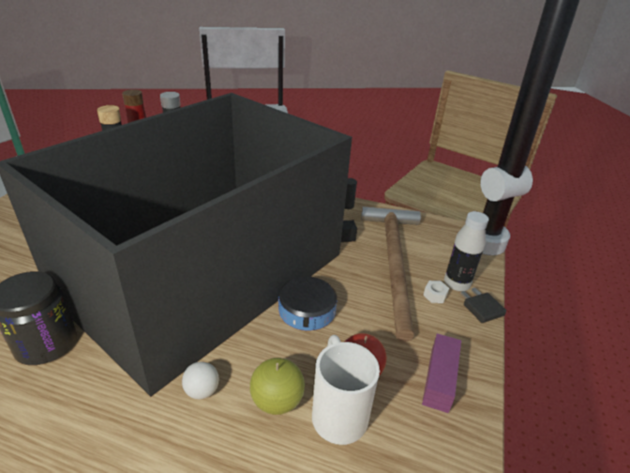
Depth to the hammer at 396,263, please. (Unit: millimetres) -> 742
the depth at the charger at 483,306 (millimetres)? -> 688
Is the distance from the camera to the cylinder at 351,193 smaller than the distance from the camera to the block at 442,373? Answer yes or no. -> No.
The spot at pixel 550,263 and the spot at pixel 243,411: which of them is farther from the lens? -> spot at pixel 550,263
In this picture, how far from the camera is the spot at pixel 210,235 (millimetres)? -> 511
Depth to the spot at pixel 576,470, please. (Unit: millimetres) -> 1394
How far back from the lens is the spot at pixel 348,195 (millimetres)? -> 894
